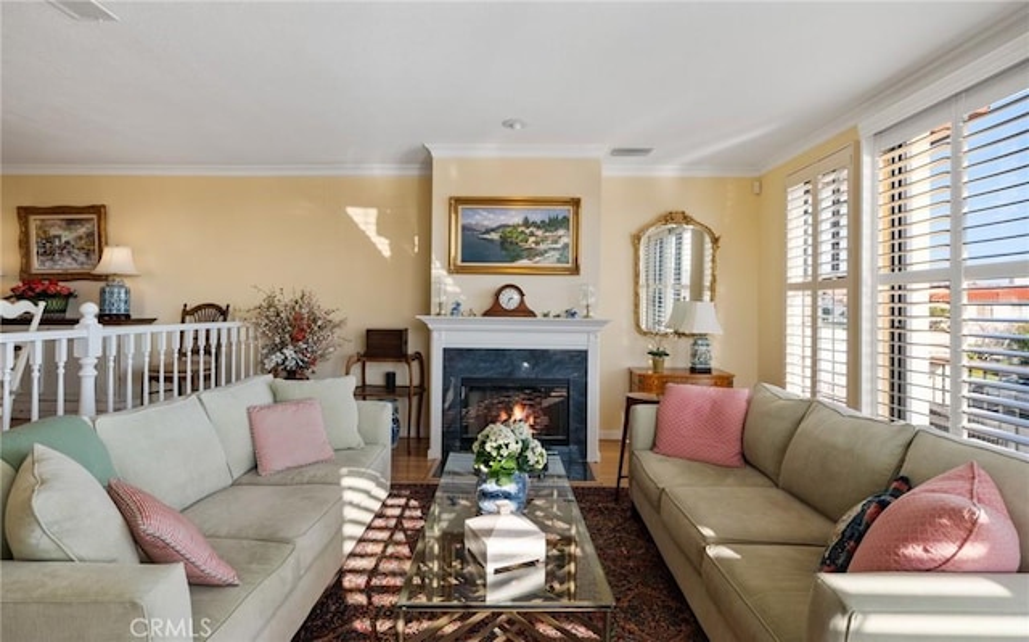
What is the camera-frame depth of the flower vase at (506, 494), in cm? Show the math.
Edges: (476, 492), (528, 492)
Real size across the line of sight ≈ 22.1 cm
Size in the image = 528 - 476 = 52 px
Focal length ≈ 540 px
Distance from the camera = focal length * real size / size in the image = 540 * 22.1 / 52 = 229.5 cm
